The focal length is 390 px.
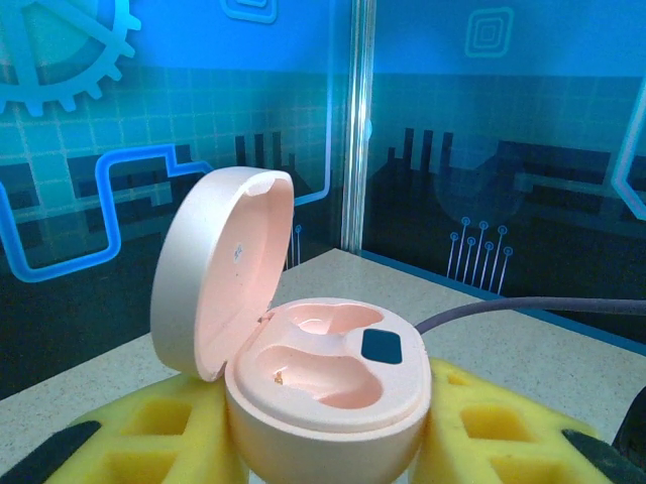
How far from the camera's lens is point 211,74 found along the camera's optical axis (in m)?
0.608

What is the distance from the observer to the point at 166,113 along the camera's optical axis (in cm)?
57.1

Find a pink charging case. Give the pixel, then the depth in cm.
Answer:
(323, 376), 7.5 cm

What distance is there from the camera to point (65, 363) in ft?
1.806

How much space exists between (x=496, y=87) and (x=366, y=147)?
0.296 m

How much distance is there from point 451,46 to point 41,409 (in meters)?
0.852

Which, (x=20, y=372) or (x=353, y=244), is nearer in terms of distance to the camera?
(x=20, y=372)

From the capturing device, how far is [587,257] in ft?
2.191

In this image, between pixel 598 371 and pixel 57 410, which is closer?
pixel 57 410

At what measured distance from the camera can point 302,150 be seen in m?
0.801

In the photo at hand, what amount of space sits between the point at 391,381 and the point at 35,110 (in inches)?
21.54

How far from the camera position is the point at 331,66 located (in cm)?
79.7

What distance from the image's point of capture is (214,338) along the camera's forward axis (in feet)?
0.234

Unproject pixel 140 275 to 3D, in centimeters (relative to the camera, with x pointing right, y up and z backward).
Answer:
(-28.2, -5.3, -60.5)

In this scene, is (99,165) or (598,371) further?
(598,371)

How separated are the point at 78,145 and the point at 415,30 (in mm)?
624

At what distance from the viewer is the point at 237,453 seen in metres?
0.072

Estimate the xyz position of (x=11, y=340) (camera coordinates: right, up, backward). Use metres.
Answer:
(-0.395, -0.126, -0.493)
